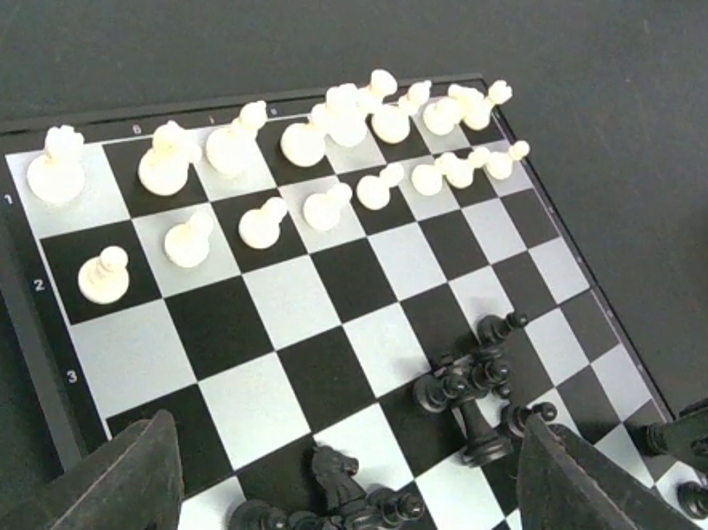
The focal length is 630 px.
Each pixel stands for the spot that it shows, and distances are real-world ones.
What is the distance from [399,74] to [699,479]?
0.266 metres

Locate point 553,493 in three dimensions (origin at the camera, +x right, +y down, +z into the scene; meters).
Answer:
(0.025, 0.029, 0.081)

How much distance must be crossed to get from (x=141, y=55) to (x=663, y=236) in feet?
1.160

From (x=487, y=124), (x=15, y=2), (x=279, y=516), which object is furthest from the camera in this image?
(x=487, y=124)

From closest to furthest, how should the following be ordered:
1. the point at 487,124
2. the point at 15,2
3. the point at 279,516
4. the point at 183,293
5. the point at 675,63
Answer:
the point at 279,516 < the point at 183,293 < the point at 15,2 < the point at 487,124 < the point at 675,63

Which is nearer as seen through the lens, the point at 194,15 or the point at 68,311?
the point at 68,311

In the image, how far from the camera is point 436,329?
0.899 feet

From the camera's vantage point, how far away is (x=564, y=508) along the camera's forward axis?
0.077m

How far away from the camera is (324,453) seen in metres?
0.218

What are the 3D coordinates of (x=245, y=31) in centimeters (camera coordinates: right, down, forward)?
(-5.4, -11.7, 31.0)

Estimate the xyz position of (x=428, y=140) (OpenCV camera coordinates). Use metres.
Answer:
(0.038, -0.064, 0.321)

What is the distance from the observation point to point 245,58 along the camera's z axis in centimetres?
30.2

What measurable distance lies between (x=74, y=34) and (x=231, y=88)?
7.0 centimetres

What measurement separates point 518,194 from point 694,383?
0.164 meters

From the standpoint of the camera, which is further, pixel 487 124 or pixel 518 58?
pixel 518 58

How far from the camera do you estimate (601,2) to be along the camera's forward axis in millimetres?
541

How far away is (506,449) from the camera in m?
0.244

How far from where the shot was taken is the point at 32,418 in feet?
0.649

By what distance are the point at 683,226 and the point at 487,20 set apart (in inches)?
8.02

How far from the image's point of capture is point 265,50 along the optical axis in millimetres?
311

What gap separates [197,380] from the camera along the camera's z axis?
213 millimetres

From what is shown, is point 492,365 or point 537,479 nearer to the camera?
point 537,479

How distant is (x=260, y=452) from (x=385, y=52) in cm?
24.1
